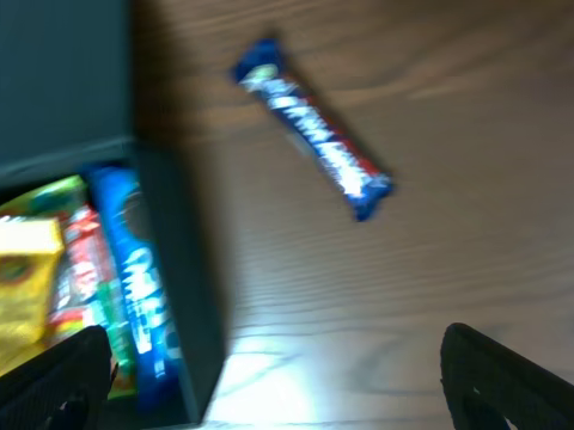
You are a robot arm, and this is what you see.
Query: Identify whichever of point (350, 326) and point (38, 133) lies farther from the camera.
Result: point (350, 326)
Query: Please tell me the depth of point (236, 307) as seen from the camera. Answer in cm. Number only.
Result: 31.2
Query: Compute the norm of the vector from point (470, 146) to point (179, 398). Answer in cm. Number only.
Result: 27.6
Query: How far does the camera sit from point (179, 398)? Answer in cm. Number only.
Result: 26.5
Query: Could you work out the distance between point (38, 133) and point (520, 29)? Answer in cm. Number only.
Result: 33.0
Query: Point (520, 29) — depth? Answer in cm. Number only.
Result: 27.9
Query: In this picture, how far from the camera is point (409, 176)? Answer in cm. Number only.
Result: 29.4
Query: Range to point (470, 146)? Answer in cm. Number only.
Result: 29.0
